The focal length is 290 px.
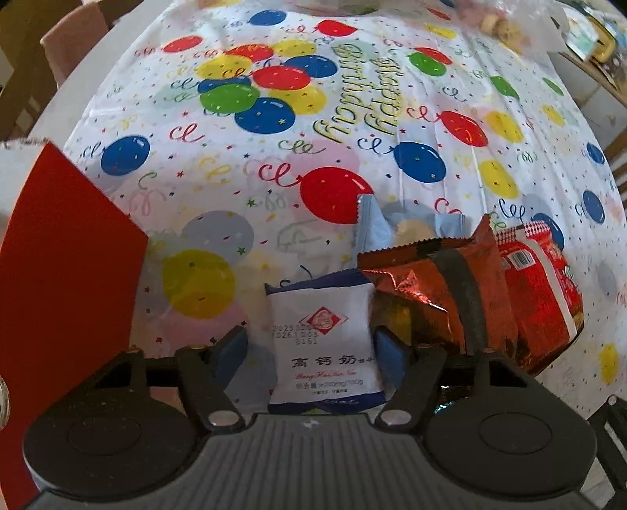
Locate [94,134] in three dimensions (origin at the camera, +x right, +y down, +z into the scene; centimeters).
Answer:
(-19.3, -11.3, 19.1)

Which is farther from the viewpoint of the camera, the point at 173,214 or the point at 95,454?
the point at 173,214

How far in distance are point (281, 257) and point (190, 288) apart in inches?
2.19

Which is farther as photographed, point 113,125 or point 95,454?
point 113,125

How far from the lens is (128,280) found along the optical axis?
0.475ft

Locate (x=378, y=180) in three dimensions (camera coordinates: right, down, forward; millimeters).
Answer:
(45, -53, 185)

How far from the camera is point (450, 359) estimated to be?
0.280 feet

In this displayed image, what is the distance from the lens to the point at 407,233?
0.509ft

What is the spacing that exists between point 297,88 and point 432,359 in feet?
0.72

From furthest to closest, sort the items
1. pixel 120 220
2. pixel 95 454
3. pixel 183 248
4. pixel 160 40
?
pixel 160 40
pixel 183 248
pixel 120 220
pixel 95 454

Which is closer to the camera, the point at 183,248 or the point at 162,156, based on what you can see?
the point at 183,248

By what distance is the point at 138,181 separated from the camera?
17.8 centimetres

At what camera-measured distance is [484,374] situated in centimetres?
6.8

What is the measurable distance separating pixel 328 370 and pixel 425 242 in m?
0.08

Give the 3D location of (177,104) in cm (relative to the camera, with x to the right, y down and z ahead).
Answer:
(-11.1, -13.1, 20.2)

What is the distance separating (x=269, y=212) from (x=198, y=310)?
0.07m

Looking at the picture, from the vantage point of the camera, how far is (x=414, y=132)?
201 mm

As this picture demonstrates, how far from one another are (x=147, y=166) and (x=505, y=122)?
0.32 m

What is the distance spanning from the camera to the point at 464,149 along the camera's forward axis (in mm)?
200

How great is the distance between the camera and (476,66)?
0.807 feet

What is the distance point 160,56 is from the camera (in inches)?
8.94

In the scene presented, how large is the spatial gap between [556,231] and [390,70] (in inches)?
8.21

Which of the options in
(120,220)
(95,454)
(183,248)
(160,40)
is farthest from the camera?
(160,40)
